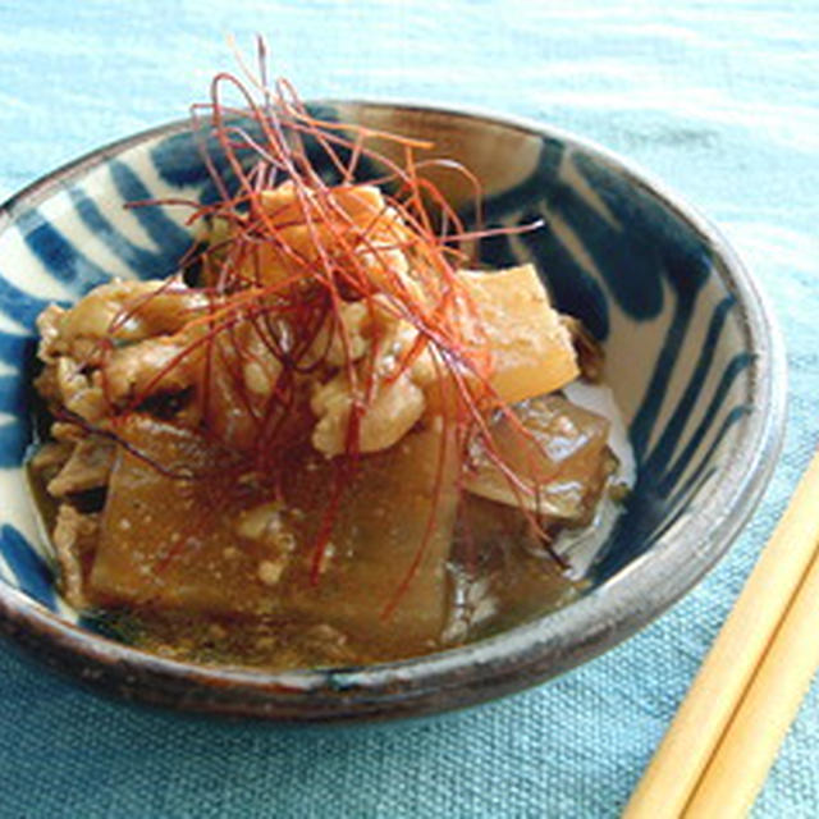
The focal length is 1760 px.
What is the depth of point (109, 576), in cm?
29.4
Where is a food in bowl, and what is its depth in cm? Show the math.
Position in the image: (318, 419)
Edges: (31, 465), (594, 378)
Size in pixels = sqrt((594 - 31)^2 + (465 - 378)^2) = 570 px
Actual size: about 9.8 cm
Distance from the camera = focal length * actual size / size in pixels = 1760 * 9.8 / 570 = 30.3 cm
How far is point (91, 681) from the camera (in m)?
0.257
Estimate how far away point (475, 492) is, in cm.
30.3
